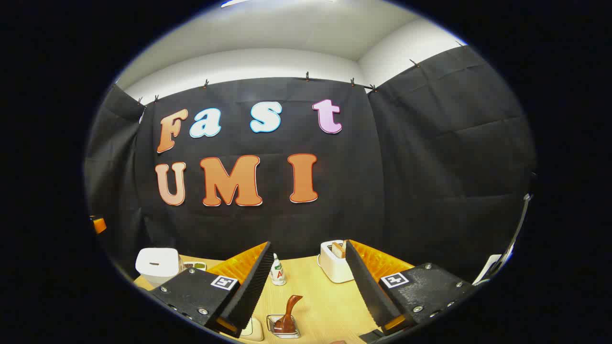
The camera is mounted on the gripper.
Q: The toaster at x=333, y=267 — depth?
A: 0.480 m
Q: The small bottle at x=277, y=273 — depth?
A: 0.489 m
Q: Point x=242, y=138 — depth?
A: 0.809 m
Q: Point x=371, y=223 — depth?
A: 0.939 m
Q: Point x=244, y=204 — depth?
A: 0.791 m
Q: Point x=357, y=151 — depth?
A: 0.947 m
